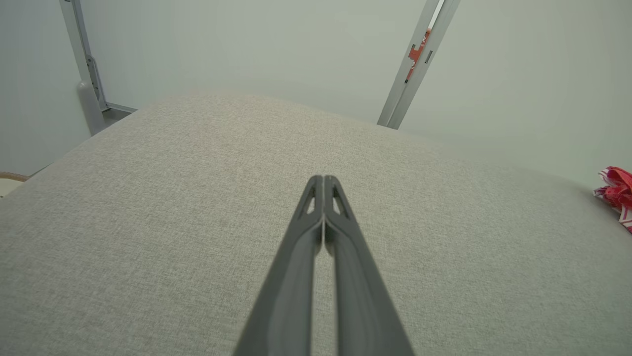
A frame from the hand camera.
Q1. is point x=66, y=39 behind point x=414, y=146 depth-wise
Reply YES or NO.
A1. YES.

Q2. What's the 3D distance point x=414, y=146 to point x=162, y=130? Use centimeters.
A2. 40.6cm.

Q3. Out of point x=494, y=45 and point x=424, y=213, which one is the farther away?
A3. Point x=494, y=45.

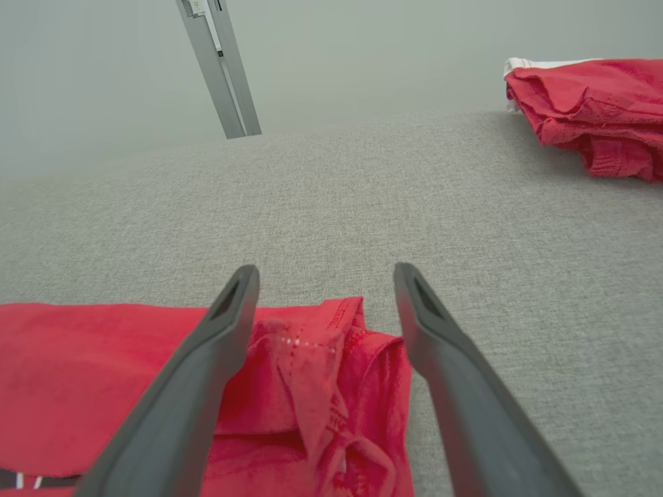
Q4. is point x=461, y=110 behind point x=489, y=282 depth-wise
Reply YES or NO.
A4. YES.

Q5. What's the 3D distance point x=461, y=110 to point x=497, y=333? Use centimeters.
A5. 28.7cm.

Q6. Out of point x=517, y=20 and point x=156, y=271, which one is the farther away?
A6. Point x=517, y=20.

